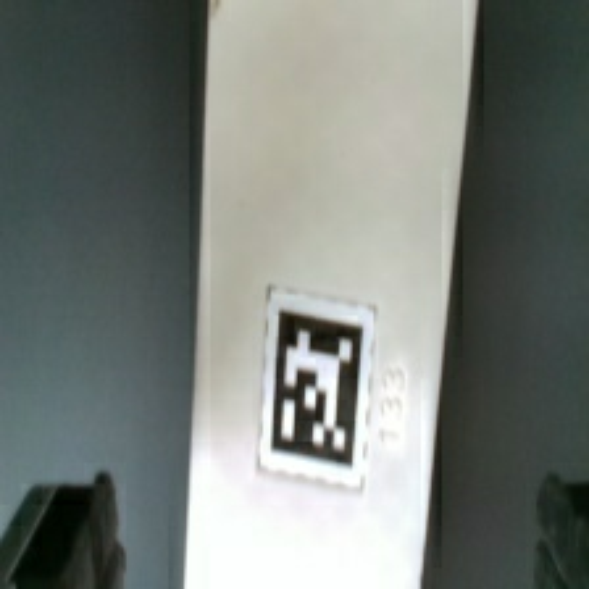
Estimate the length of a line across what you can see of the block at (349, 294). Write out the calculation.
Physical size ≈ 6.0 cm
Opposite edges: (199, 288), (449, 299)
Size in the image = √((449 - 199)² + (299 - 288)²) = 250 px
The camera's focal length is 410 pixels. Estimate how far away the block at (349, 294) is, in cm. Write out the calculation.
Distance from the camera = focal length × physical size / size in the image = 410 × 6.0 / 250 = 9.8 cm
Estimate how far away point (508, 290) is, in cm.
12.8
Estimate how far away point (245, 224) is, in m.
0.098
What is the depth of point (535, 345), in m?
0.130
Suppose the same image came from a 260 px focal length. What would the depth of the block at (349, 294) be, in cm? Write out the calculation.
Distance from the camera = focal length × physical size / size in the image = 260 × 6.0 / 250 = 6.2 cm
